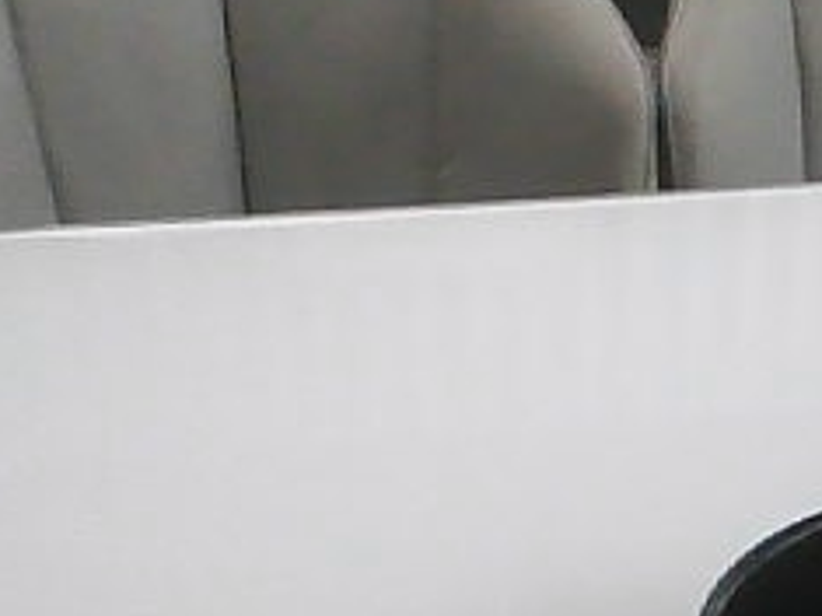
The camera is 13 inches above the table.
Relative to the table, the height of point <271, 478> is 0 inches.
